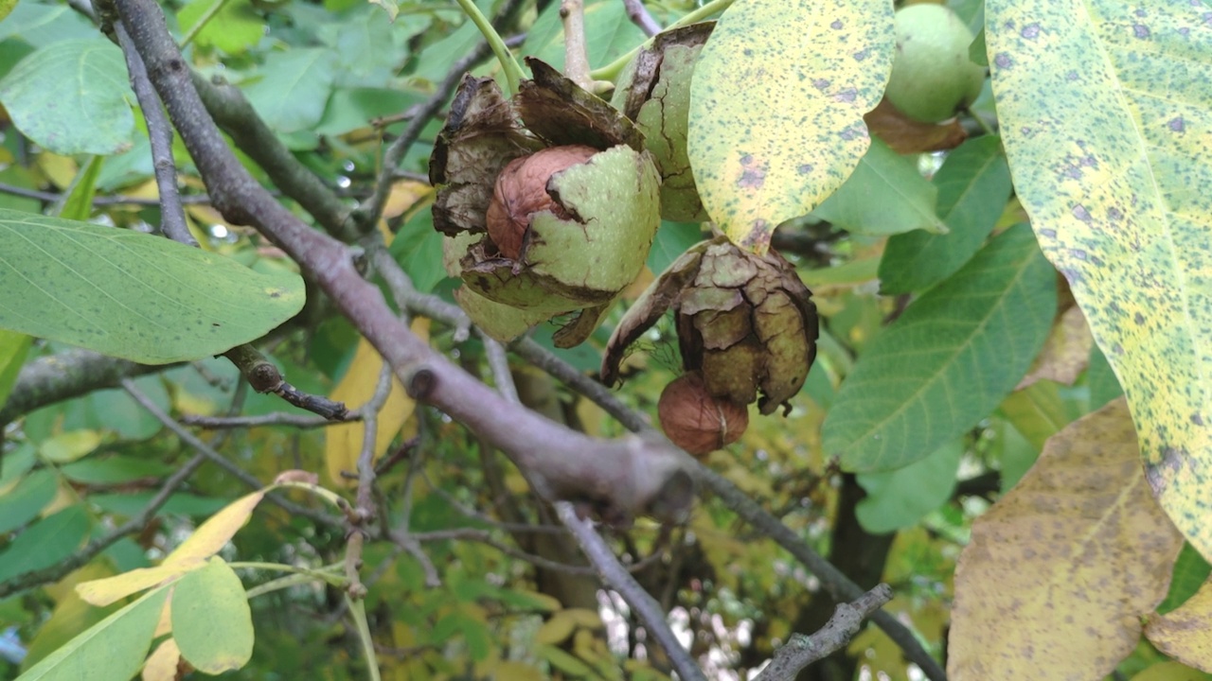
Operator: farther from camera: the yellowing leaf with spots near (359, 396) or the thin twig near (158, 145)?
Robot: yellowing leaf with spots
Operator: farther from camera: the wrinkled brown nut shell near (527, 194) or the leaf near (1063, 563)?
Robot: leaf
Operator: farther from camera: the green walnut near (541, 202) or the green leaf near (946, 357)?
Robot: green leaf
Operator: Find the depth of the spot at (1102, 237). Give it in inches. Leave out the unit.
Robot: 8.0
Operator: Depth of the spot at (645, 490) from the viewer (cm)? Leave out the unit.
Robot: 14.7
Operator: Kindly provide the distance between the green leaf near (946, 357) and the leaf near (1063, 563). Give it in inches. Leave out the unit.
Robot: 3.2
